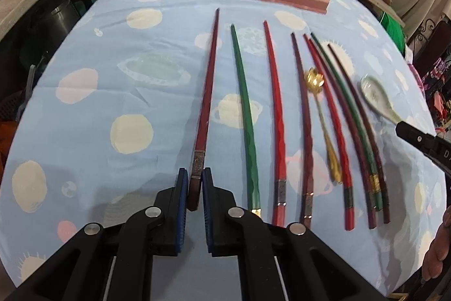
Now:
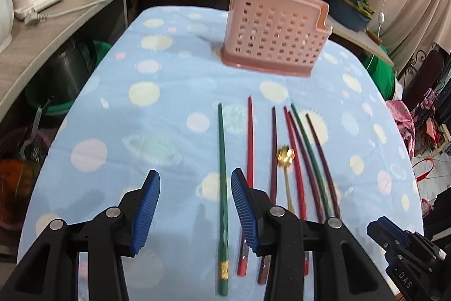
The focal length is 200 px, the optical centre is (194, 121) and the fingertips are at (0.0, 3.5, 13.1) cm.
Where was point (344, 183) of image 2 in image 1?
[377, 121]
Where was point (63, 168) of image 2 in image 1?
[47, 104]
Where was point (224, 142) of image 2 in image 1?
[241, 62]
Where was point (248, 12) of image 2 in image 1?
out of view
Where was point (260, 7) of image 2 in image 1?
out of view
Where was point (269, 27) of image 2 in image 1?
out of view
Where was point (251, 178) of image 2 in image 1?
[279, 102]
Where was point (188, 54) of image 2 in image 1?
out of view
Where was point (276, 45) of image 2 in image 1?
out of view
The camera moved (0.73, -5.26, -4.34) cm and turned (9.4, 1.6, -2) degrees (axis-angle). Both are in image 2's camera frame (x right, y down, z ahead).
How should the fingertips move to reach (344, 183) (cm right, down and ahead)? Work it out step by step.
In image 1: (377, 121)
Lens distortion: too large to triangulate
Depth ≈ 21.5 cm
Right of the camera ≈ 21.3 cm
Down from the camera ≈ 8.8 cm
Offset = (right, down, depth) - fingertips = (21.3, 8.8, 21.5) - (0.0, 3.5, 13.1) = (21.3, 5.3, 8.4) cm
Would closing now pinch that exact spot? no
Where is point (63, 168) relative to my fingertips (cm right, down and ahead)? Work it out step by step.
In image 1: (47, 104)
Lens distortion: too large to triangulate
Depth ≈ 20.1 cm
Right of the camera ≈ -16.0 cm
Down from the camera ≈ 5.7 cm
Offset = (right, down, depth) - fingertips = (-16.0, 5.7, 20.1) - (0.0, 3.5, 13.1) = (-16.0, 2.2, 7.0) cm
Would closing now pinch that exact spot? no
